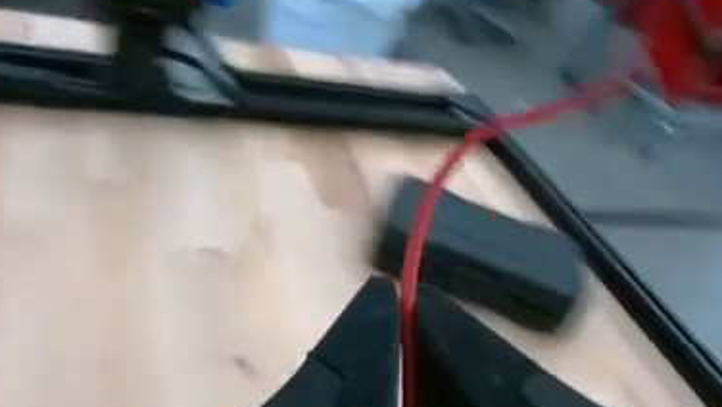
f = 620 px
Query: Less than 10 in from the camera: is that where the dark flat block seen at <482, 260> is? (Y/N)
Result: N
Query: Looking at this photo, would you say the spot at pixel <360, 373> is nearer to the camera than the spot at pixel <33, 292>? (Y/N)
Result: Y
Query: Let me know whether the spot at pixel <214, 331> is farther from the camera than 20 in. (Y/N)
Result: N
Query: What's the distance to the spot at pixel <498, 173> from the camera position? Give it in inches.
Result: 24.8
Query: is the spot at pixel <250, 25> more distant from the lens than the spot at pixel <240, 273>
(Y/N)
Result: Y
